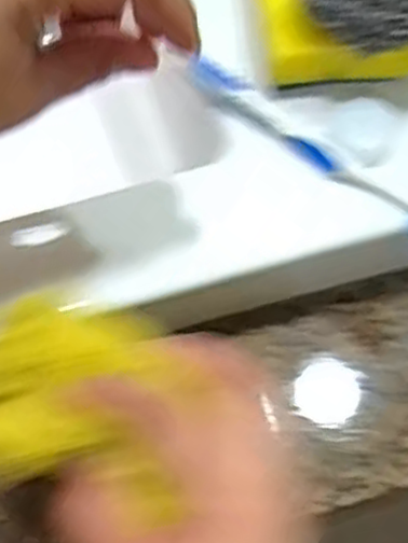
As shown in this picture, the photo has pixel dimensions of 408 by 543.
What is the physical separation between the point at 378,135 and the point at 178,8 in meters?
0.164

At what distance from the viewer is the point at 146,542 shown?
25.9 cm

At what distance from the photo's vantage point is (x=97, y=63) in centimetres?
28.7

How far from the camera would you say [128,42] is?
0.293 metres

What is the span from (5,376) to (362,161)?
0.208m

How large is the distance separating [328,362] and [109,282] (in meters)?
0.133

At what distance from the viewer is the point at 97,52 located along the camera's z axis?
0.286 m

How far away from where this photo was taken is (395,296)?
44.7 centimetres

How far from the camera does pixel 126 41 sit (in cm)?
29.3

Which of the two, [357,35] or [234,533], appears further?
[357,35]

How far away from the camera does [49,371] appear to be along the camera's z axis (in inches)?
11.36

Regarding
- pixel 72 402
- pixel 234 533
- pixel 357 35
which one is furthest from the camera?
pixel 357 35

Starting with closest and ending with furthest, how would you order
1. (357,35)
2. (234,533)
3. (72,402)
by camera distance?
(234,533) < (72,402) < (357,35)

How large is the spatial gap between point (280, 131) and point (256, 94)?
0.025 metres

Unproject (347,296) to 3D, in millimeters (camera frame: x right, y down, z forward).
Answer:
(79, 15, 446)

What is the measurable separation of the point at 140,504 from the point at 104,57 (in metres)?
0.158

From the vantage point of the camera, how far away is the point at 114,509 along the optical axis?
268 millimetres

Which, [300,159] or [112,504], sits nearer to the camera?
[112,504]

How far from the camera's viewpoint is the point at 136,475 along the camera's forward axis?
10.62 inches

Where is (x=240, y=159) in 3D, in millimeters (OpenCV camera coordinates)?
(17, -55, 408)

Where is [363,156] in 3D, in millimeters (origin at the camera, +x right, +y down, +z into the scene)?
(77, -54, 402)

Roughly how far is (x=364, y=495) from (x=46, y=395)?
19.5cm

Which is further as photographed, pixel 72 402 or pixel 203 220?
pixel 203 220
